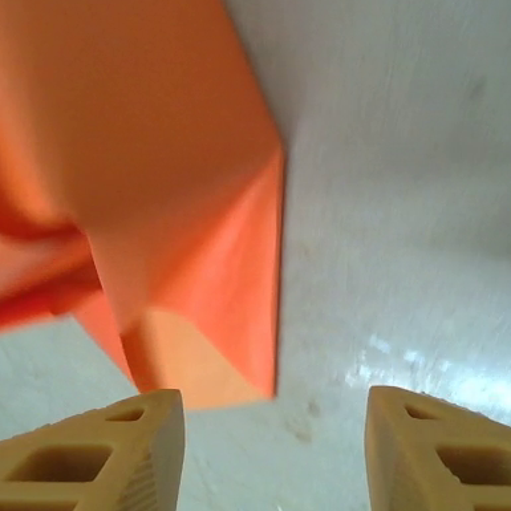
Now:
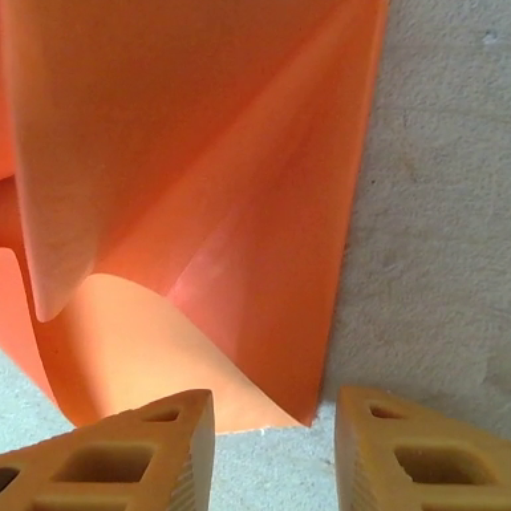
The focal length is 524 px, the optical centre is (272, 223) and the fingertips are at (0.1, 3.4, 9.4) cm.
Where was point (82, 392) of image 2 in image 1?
[150, 376]
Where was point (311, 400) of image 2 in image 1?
[271, 384]
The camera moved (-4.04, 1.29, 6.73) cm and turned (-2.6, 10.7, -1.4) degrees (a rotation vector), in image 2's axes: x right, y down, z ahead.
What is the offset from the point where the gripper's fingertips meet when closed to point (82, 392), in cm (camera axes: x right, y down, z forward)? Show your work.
Match in image 1: (150, 376)
Lens distortion: small
Corrected for the turn = (150, 376) rotated by (2.6, -10.7, 1.4) degrees = (39, 355)
Shift in x = 39 - 82 = -43 px
Pixels from centre = 39 - 272 = -233 px
Depth = (focal length * move right - pixels from centre * move ahead) / shift = (524 * (-4.04) - (-233) * 6.73) / (-43) = (-2116.96 - (-1568.09)) / (-43) = -548.87 / (-43) = 12.8 cm
Right of the camera = (x - centre x) * depth / focal length = (82 - 272) * 12.8 / 524 = -4.6 cm
Down from the camera = (y - centre y) * depth / focal length = (392 - 223) * 12.8 / 524 = 4.1 cm
Offset = (right, down, depth) - fingertips = (-4.6, 4.1, 12.8) - (0.1, 3.4, 9.4) = (-4.7, 0.7, 3.4) cm
Between the fingers? no
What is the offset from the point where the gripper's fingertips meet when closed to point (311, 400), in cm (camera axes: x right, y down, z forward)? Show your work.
Match in image 1: (271, 384)
Lens distortion: small
Corrected for the turn = (271, 384) rotated by (2.6, -10.7, 1.4) degrees = (169, 360)
Shift in x = 169 - 311 = -142 px
Pixels from centre = 169 - 272 = -103 px
Depth = (focal length * move right - pixels from centre * move ahead) / shift = (524 * (-4.04) - (-103) * 6.73) / (-142) = (-2116.96 - (-693.19)) / (-142) = -1423.77 / (-142) = 10.0 cm
Right of the camera = (x - centre x) * depth / focal length = (311 - 272) * 10.0 / 524 = 0.7 cm
Down from the camera = (y - centre y) * depth / focal length = (400 - 223) * 10.0 / 524 = 3.4 cm
Offset = (right, down, depth) - fingertips = (0.7, 3.4, 10.0) - (0.1, 3.4, 9.4) = (0.6, 0.0, 0.6) cm
Between the fingers? maybe
